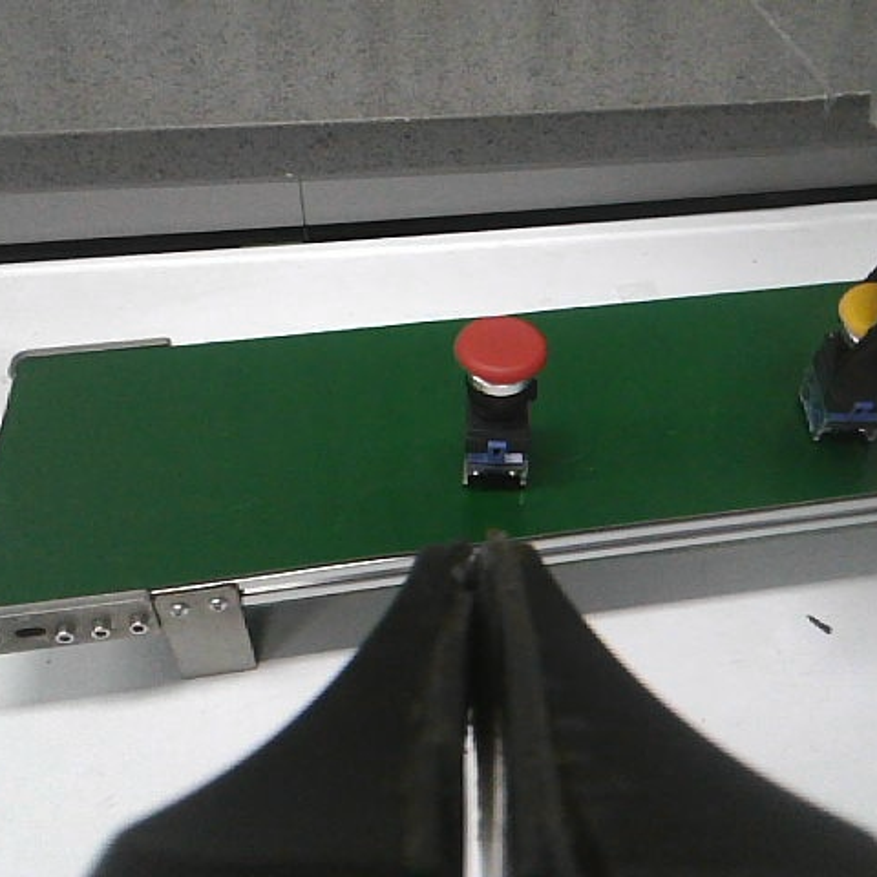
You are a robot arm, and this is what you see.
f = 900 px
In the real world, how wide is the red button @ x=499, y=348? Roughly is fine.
38 millimetres
